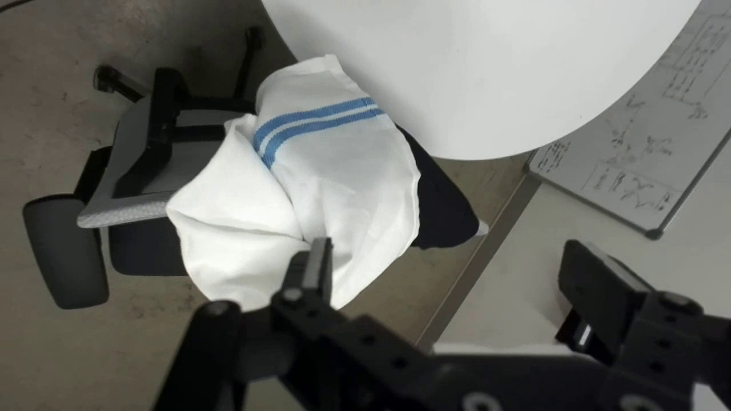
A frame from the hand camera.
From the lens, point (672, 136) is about 1.50m away.
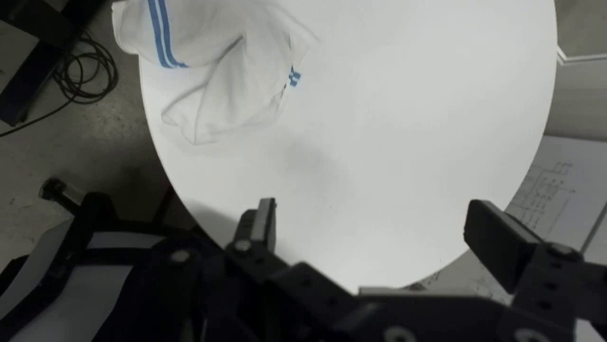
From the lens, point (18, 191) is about 1.15m away.
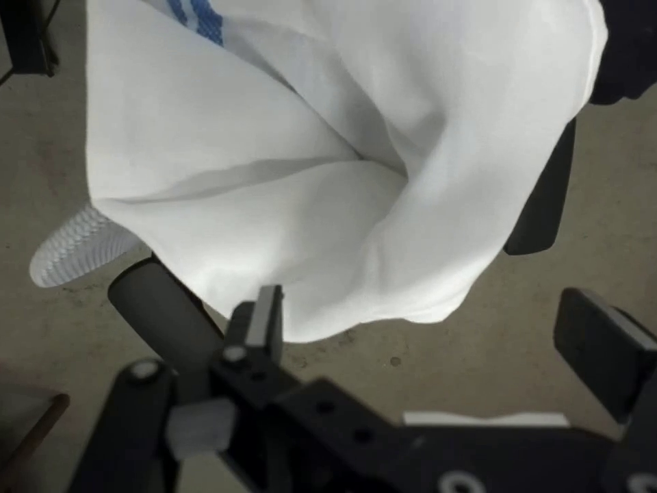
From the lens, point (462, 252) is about 0.18m away.
